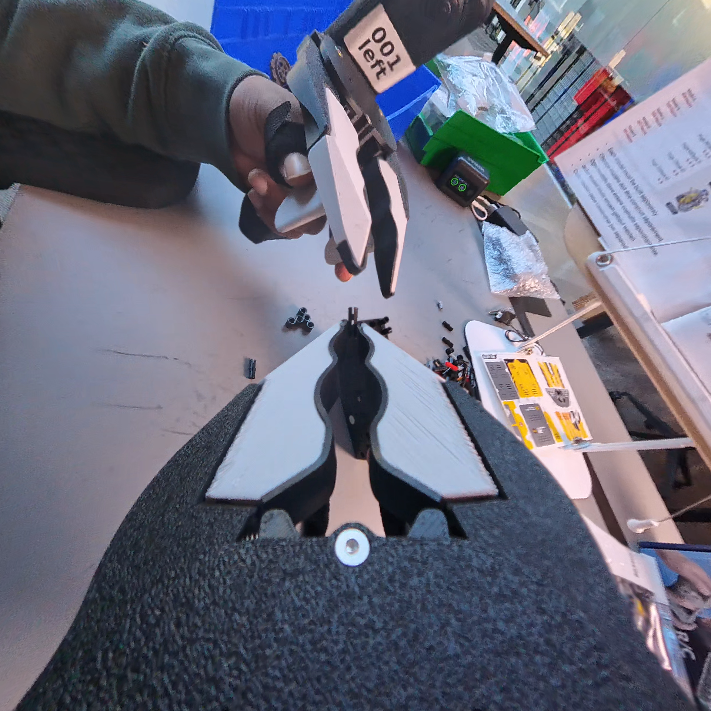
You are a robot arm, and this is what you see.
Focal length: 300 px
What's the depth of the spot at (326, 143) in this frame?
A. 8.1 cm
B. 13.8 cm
B
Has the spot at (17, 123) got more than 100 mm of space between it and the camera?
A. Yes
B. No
A
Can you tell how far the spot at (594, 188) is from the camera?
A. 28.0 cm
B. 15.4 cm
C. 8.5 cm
A
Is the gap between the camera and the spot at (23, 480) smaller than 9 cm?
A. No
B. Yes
A
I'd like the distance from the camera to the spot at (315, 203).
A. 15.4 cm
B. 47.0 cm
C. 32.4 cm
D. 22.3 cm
A
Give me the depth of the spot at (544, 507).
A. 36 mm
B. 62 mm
B
